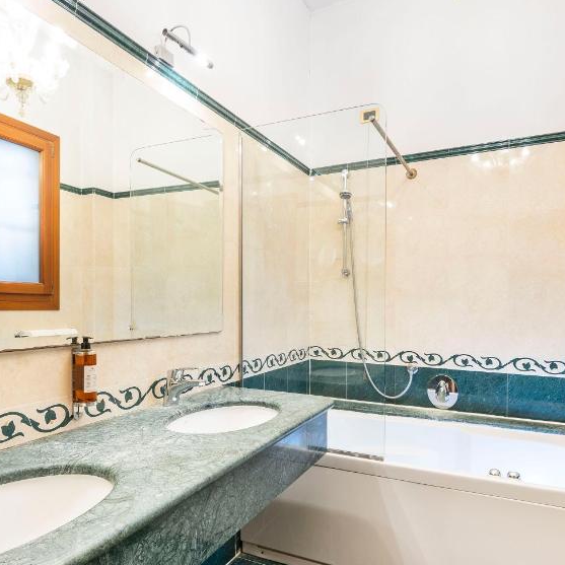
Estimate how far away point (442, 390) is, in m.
2.604
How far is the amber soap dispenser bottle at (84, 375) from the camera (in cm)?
133.6
